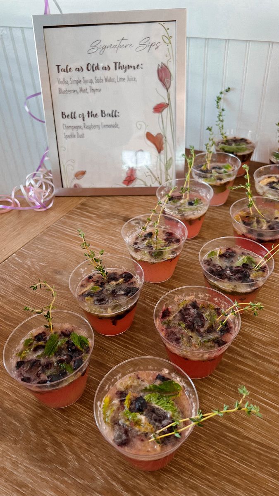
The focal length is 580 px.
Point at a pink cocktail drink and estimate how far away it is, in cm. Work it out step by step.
Pixel: (144, 409)
Edges: (138, 468), (150, 356)
Size in the image = √((150 − 138)² + (468 − 356)²) = 113 px
Real size ≈ 10.7 cm
Depth = focal length × real size ÷ size in the image = 580 × 10.7 ÷ 113 = 54.9 cm
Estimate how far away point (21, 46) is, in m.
1.163
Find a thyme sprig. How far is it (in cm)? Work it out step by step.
Pixel: (211, 414)
Edges: (149, 439), (256, 405)
Size in the image = √((256 − 149)² + (439 − 405)²) = 112 px
Real size ≈ 10.0 cm
Depth = focal length × real size ÷ size in the image = 580 × 10.0 ÷ 112 = 51.8 cm
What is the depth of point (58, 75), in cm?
81.0
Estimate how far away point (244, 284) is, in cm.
65.9
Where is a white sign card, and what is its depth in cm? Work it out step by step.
Pixel: (111, 101)
Edges: (103, 14), (120, 194)
Size in the image = √((120 − 103)² + (194 − 14)²) = 181 px
Real size ≈ 25.9 cm
Depth = focal length × real size ÷ size in the image = 580 × 25.9 ÷ 181 = 83.0 cm
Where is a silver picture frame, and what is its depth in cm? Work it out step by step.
Pixel: (47, 90)
Edges: (101, 194), (120, 11)
Size in the image = √((120 − 101)² + (194 − 11)²) = 184 px
Real size ≈ 25.5 cm
Depth = focal length × real size ÷ size in the image = 580 × 25.5 ÷ 184 = 80.4 cm
